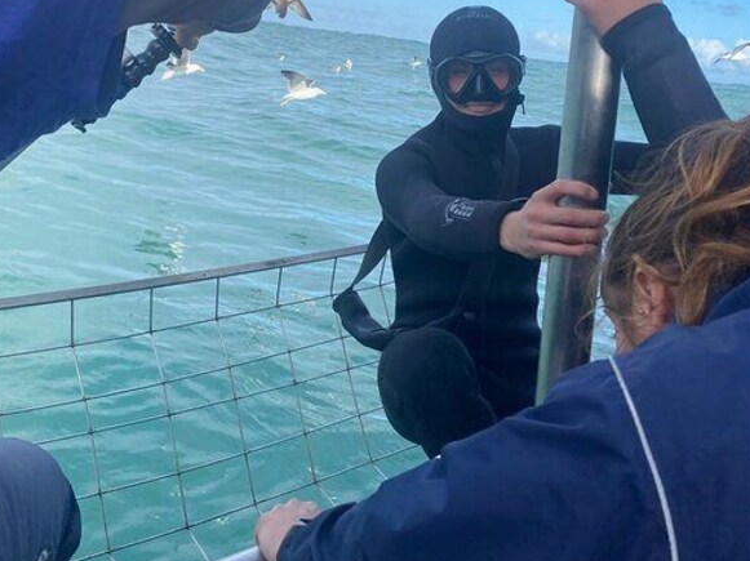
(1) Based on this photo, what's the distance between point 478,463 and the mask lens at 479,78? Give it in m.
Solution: about 1.23 m
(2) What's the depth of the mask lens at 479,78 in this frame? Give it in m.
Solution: about 2.67 m
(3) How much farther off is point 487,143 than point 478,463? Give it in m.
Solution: about 1.20 m
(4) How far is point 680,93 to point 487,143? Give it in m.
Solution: about 0.86 m
